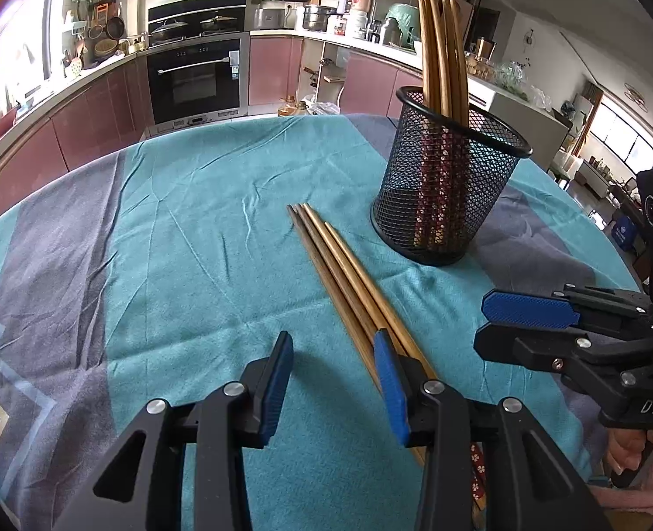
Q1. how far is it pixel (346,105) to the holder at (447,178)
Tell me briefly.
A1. Straight line: 1286 mm.

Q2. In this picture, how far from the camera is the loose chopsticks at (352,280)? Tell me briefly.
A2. Around 153 mm.

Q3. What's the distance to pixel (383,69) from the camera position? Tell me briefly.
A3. 813 mm or so.

